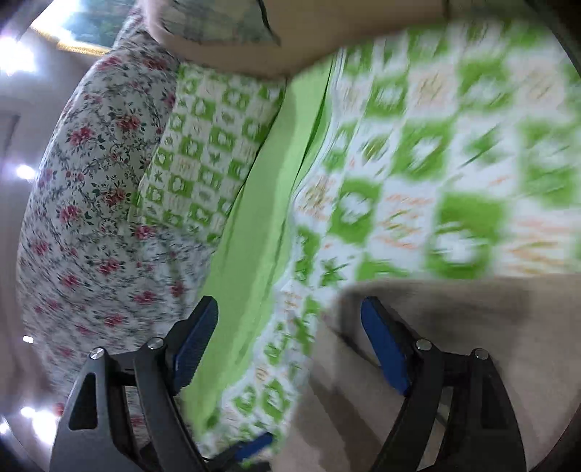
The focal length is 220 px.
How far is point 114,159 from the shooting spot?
0.344 metres

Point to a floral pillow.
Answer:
(90, 182)

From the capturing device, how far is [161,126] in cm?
32.9

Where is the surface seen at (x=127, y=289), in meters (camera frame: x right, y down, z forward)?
(-0.374, 0.112, 0.413)

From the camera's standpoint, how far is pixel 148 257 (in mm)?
426

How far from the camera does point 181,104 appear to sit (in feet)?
1.018

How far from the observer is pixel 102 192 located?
35.2cm

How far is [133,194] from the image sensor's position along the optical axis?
402 mm

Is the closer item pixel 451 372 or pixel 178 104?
pixel 451 372

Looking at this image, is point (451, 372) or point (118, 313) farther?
point (118, 313)

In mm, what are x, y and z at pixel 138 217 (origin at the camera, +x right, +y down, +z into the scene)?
(-330, -52, 411)

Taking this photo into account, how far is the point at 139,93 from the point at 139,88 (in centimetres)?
1.0

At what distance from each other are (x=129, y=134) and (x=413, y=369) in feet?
1.684

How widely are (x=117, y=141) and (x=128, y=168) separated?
0.218 ft

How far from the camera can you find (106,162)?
0.340 metres

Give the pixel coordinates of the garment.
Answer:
(454,326)

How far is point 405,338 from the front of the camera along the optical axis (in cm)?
7.1

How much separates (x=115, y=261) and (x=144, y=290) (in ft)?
0.320
